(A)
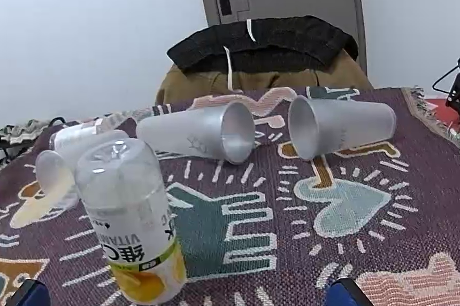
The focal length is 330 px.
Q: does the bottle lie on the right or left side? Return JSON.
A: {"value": "left"}
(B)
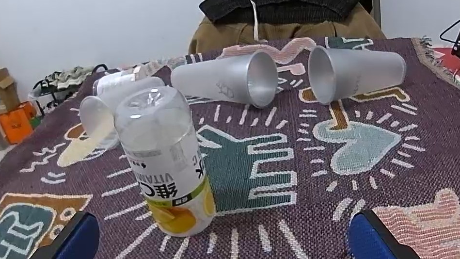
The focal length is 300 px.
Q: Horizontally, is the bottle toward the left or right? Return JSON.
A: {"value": "left"}
